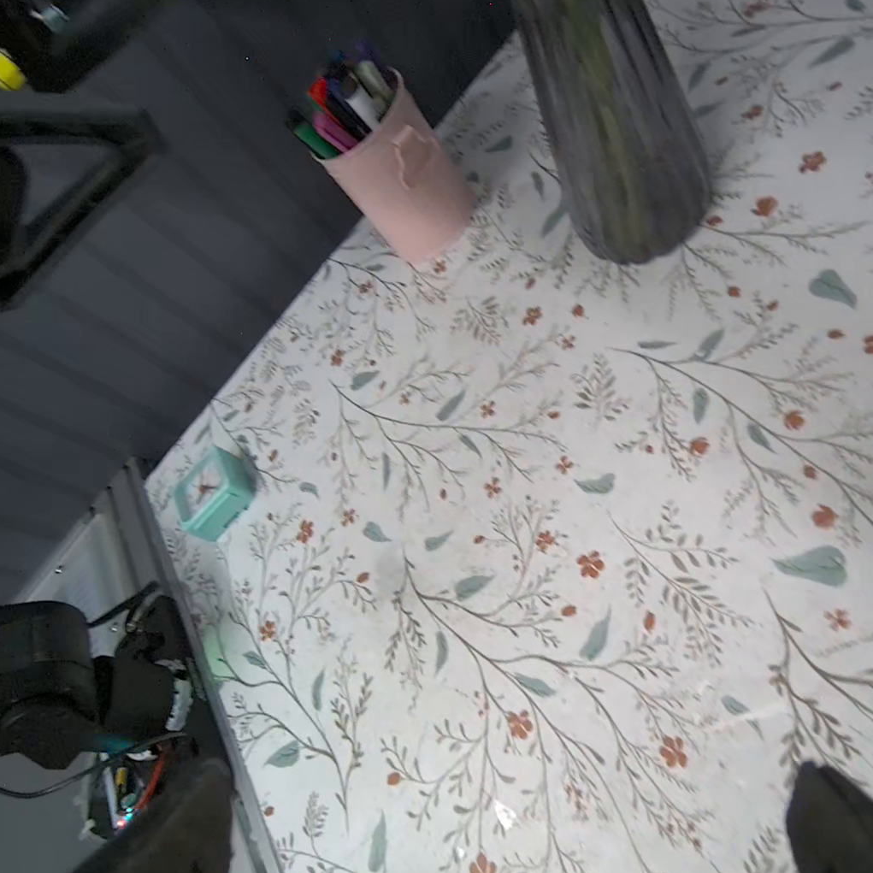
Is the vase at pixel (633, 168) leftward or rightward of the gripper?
right
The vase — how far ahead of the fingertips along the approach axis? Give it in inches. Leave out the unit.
13.5
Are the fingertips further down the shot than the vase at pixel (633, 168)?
yes
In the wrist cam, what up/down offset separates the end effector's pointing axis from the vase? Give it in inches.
up: 3.3
